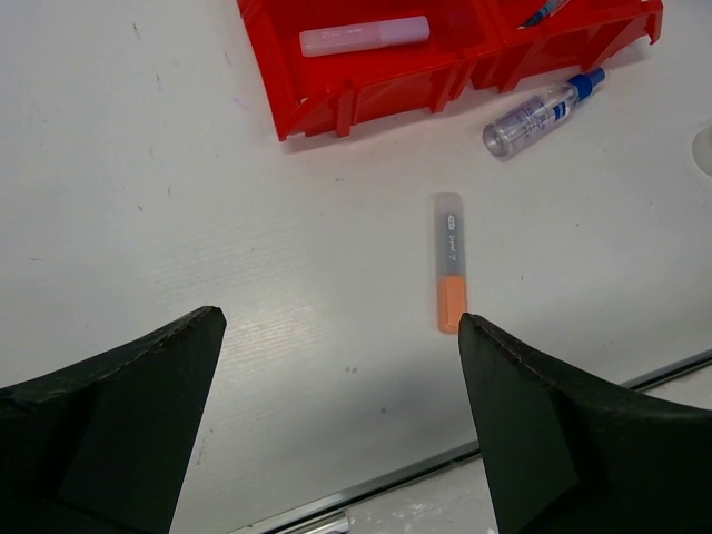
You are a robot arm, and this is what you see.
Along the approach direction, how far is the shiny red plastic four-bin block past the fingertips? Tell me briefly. Approximately 21.8 cm.
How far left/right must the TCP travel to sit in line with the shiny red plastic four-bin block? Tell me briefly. 2.4 cm to the left or so.
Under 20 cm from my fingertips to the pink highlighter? No.
